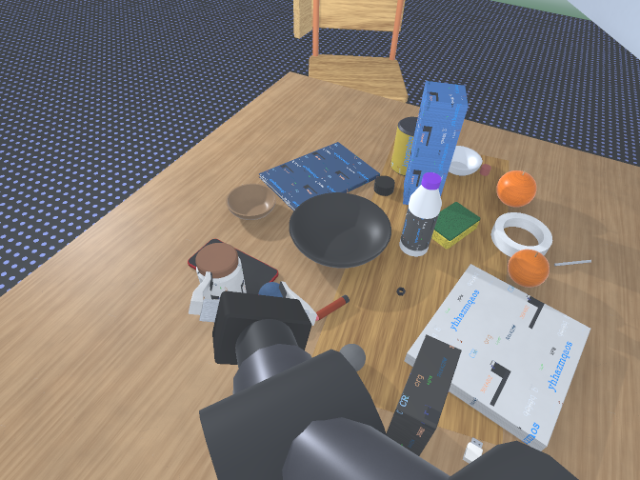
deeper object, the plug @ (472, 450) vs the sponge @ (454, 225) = the sponge
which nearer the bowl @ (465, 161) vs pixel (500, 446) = pixel (500, 446)
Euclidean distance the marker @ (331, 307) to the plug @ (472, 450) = 28 cm
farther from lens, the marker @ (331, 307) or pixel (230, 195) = pixel (230, 195)
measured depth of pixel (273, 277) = 71 cm
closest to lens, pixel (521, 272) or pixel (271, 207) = pixel (521, 272)
